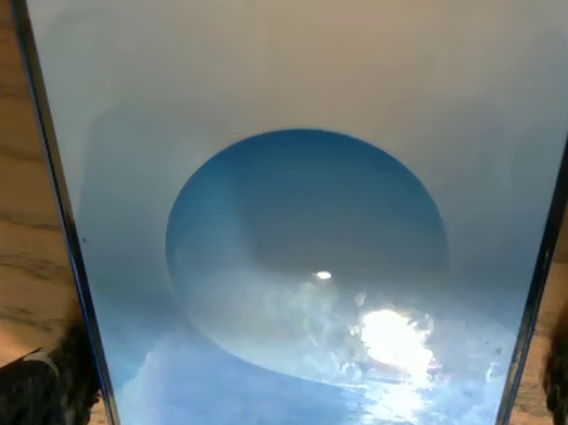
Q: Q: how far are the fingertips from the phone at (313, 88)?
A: 5.8cm
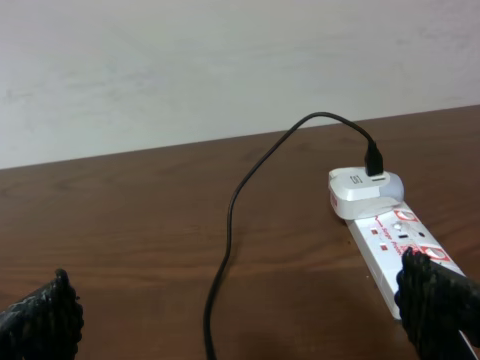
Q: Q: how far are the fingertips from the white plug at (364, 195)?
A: 26.5cm
